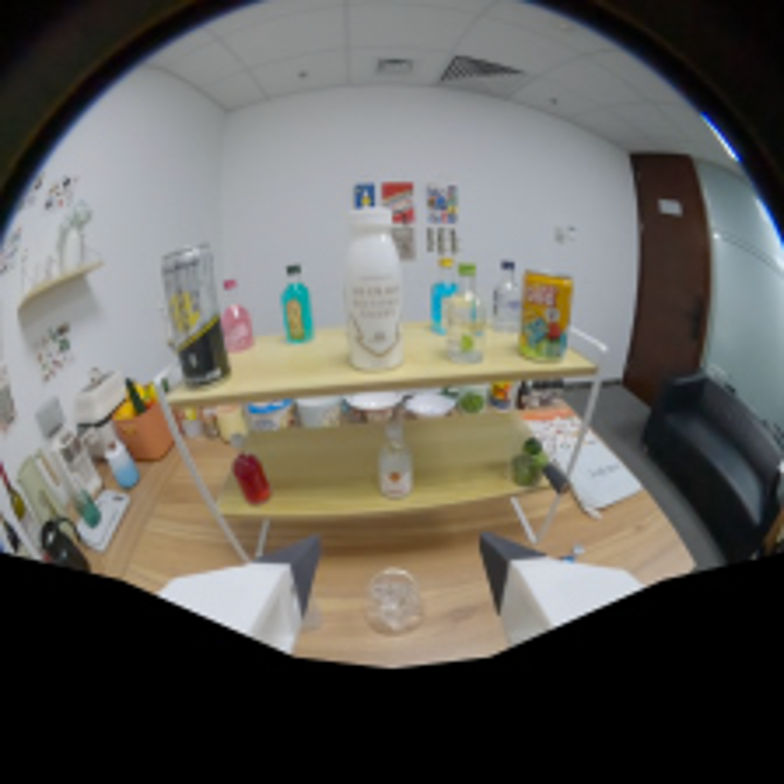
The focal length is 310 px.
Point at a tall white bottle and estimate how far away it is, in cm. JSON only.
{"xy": [372, 281], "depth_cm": 24.7}
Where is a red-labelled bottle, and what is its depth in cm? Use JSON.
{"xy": [250, 470], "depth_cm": 33.1}
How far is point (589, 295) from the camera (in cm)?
213.2
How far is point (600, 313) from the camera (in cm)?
221.2
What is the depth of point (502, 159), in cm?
160.4
